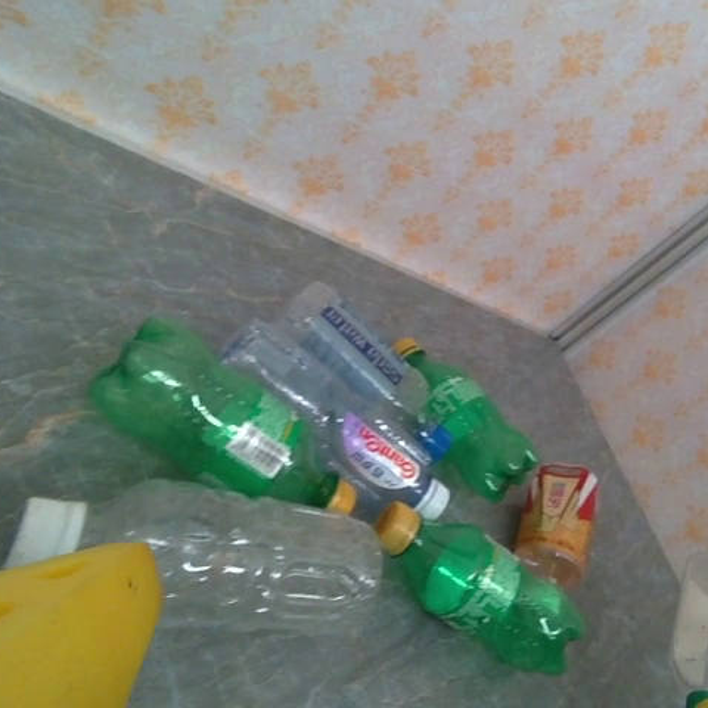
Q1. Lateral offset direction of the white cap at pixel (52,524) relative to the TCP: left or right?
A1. left

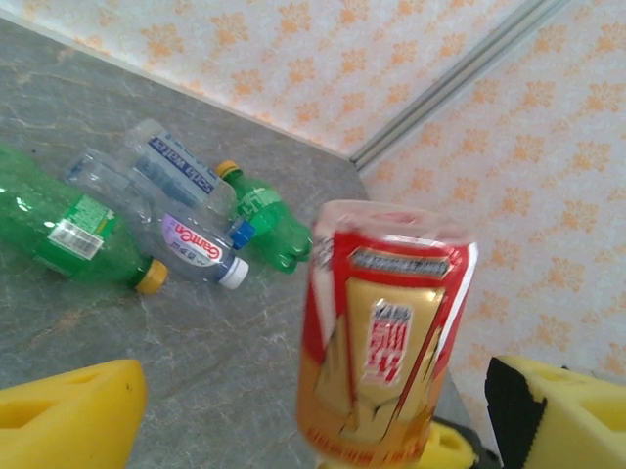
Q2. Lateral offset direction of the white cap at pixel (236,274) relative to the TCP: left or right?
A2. left

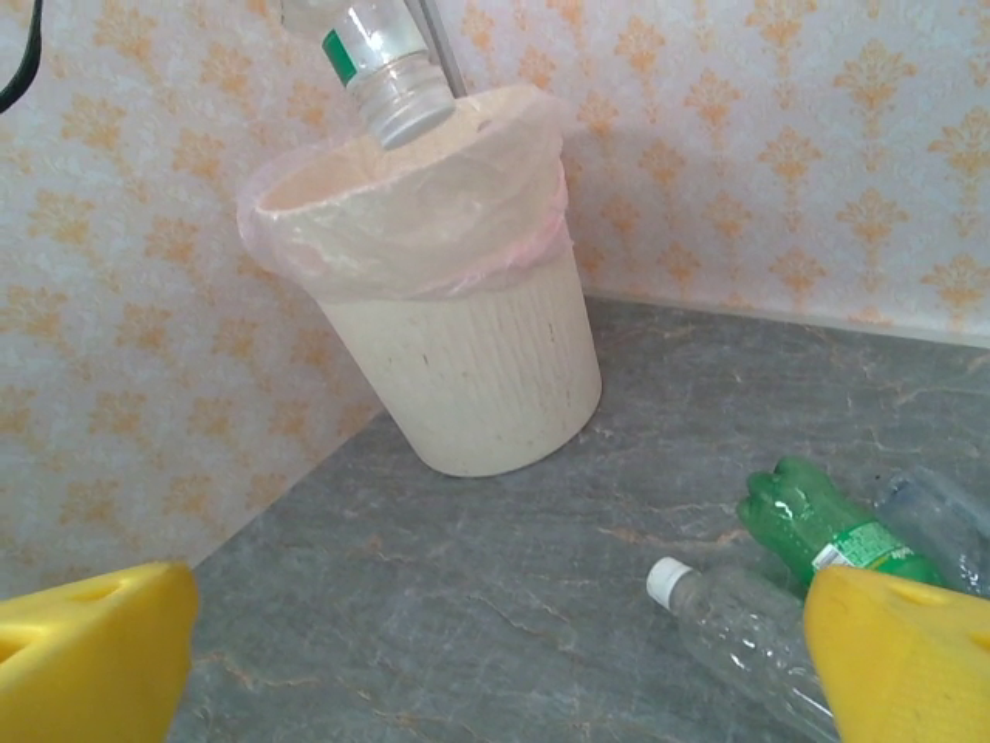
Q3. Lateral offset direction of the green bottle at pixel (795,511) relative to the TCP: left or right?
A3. right

